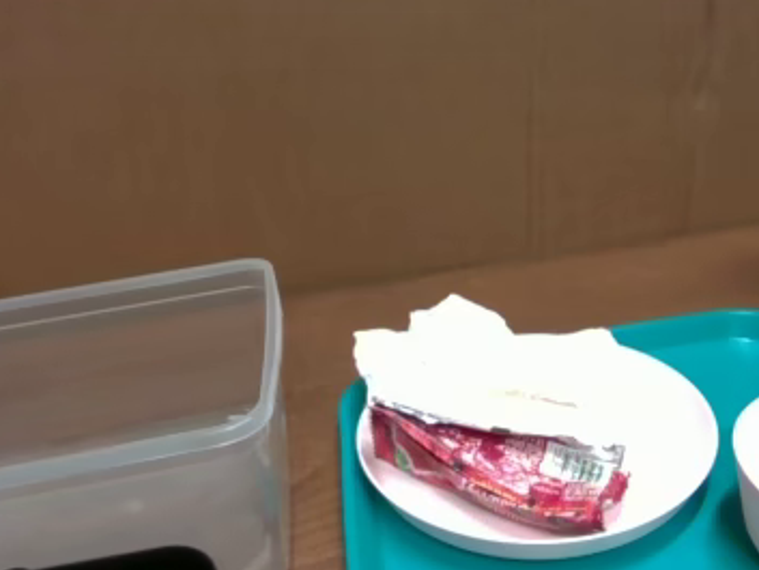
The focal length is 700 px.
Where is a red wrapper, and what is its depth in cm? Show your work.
Location: (540, 480)
Edge pixels: (375, 446), (621, 500)
Span in the image = sqrt((621 - 375)^2 + (500 - 446)^2) = 252 px
True span: about 12.2 cm
Distance = focal length * true span / span in the image = 700 * 12.2 / 252 = 33.9 cm
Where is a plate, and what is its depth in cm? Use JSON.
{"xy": [665, 414], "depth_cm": 38.2}
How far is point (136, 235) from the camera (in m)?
0.593
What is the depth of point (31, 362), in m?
0.428
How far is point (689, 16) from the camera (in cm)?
54.0
